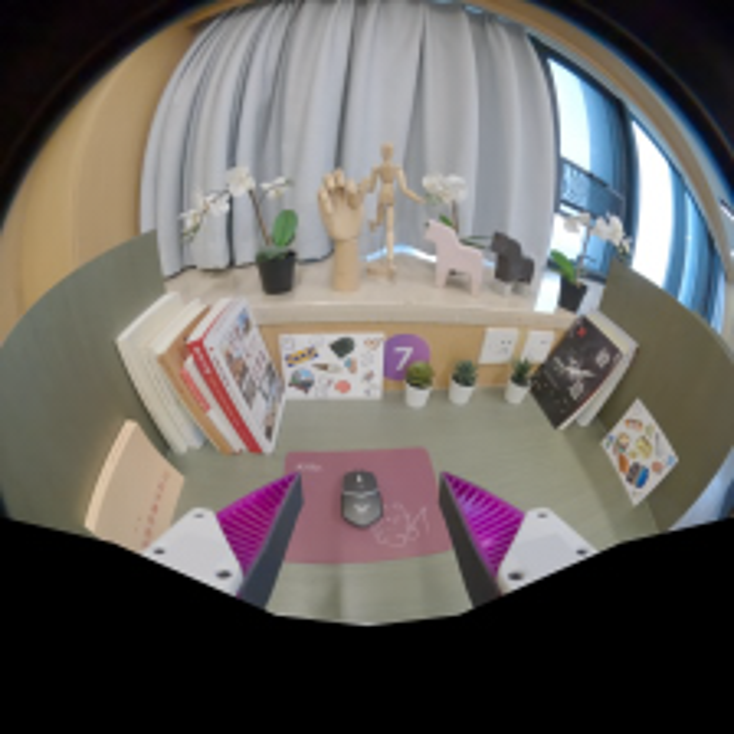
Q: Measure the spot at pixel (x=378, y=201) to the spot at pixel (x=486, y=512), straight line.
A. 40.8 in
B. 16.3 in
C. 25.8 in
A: C. 25.8 in
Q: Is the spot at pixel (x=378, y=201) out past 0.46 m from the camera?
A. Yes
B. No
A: A. Yes
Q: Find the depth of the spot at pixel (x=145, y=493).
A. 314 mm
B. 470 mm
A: A. 314 mm
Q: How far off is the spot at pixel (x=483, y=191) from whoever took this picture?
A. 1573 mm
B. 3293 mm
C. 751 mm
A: C. 751 mm
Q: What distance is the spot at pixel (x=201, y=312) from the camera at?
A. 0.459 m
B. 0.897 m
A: A. 0.459 m
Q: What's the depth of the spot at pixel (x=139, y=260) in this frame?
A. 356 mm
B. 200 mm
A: A. 356 mm
